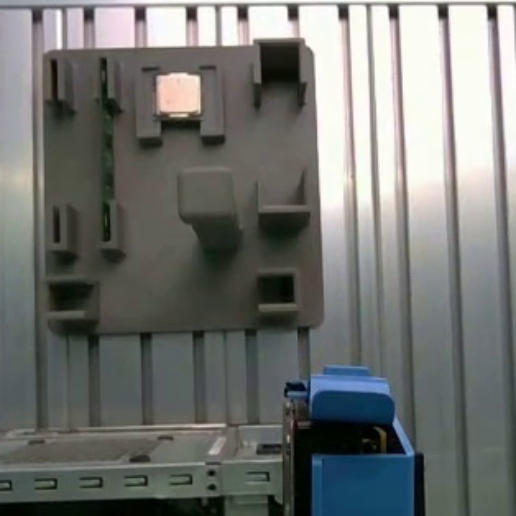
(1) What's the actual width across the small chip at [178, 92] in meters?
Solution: 0.034 metres.
